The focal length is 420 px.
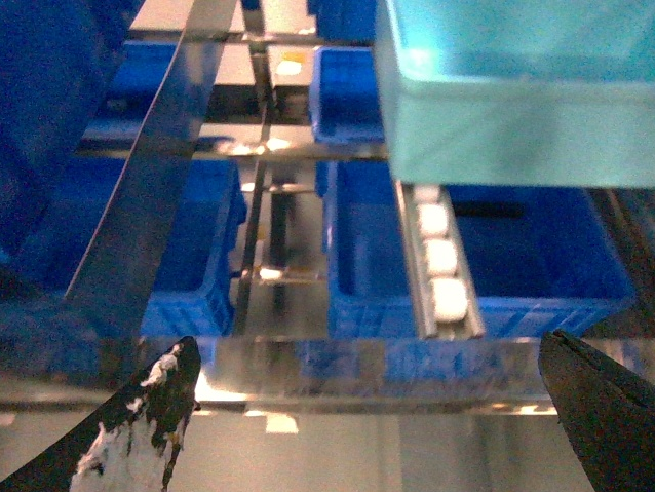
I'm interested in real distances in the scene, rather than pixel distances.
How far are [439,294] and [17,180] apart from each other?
0.315 m

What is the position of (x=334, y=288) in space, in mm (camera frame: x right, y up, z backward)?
(8, -56, -550)

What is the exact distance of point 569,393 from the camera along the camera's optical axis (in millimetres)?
90

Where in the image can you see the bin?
[512, 102]

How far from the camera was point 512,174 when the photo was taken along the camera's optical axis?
0.353 m

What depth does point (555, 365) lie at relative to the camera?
0.095 meters

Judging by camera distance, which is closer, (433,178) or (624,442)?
(624,442)

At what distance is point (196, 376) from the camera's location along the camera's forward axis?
9.6cm

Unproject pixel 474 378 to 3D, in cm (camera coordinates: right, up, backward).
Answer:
(9.4, -8.5, -26.2)

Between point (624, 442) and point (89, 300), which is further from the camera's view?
point (89, 300)

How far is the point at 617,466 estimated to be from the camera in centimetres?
7.5

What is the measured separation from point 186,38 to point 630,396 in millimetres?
462

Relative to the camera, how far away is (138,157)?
29.8 centimetres

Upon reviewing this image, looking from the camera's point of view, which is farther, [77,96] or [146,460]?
[77,96]

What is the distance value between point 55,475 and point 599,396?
94mm

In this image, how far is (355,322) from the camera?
1.801ft

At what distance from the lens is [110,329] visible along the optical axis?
0.251m

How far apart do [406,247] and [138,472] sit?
0.303 meters
